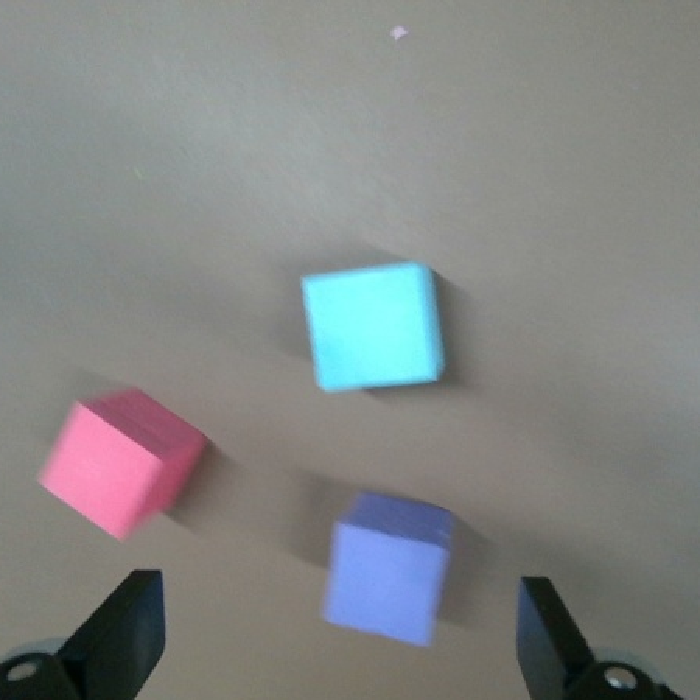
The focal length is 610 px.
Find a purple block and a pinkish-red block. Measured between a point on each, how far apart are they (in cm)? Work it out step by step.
Purple block: at (388, 568), depth ≈ 32.6 cm
Pinkish-red block: at (119, 462), depth ≈ 34.5 cm
Difference in the image plane ≈ 16.4 cm
Depth difference = 34.5 − 32.6 = 1.9 cm
Straight-line distance = √(difference in the image plane² + depth difference²) = √(16.4² + 1.9²) = 16.5 cm
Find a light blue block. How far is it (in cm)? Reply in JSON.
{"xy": [372, 325], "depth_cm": 30.8}
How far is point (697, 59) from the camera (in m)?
0.32
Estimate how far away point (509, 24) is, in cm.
33.1
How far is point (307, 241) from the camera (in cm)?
36.8
